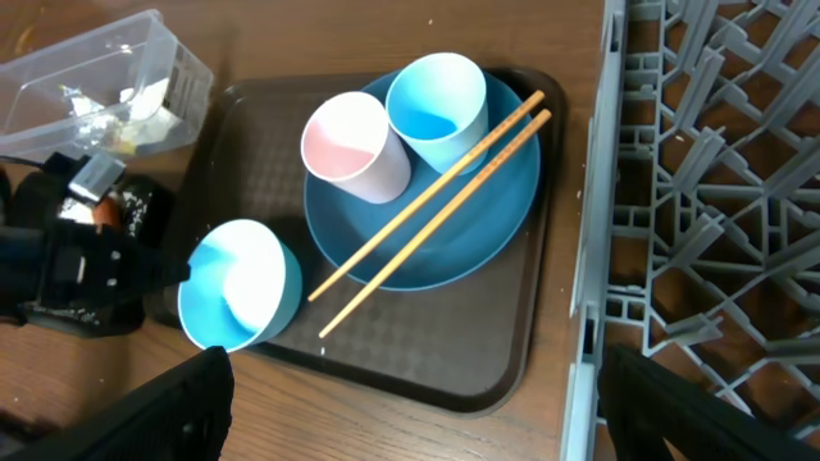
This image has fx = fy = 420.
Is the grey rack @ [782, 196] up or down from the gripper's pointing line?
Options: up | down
down
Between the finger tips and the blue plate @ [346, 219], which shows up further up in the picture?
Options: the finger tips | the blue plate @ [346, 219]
the blue plate @ [346, 219]
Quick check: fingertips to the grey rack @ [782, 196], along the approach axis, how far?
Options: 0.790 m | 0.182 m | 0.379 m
0.182 m
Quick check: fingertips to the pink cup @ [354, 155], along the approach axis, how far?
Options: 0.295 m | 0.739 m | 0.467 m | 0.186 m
0.295 m
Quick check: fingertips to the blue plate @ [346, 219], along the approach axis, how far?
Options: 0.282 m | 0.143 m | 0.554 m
0.282 m
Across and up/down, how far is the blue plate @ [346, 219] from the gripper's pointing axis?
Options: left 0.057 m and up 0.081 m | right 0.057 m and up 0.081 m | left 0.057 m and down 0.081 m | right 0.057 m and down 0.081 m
left 0.057 m and down 0.081 m
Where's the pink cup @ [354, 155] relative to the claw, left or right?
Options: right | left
left
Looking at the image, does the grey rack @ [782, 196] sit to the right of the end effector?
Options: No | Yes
Yes
